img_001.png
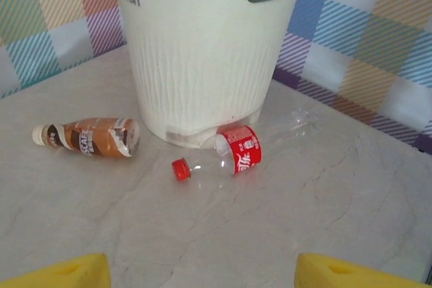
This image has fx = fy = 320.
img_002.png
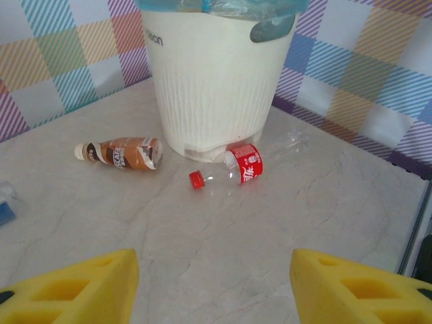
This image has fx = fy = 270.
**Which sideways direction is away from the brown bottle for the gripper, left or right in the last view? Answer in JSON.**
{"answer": "right"}

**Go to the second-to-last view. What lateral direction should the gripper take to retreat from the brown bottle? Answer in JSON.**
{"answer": "right"}

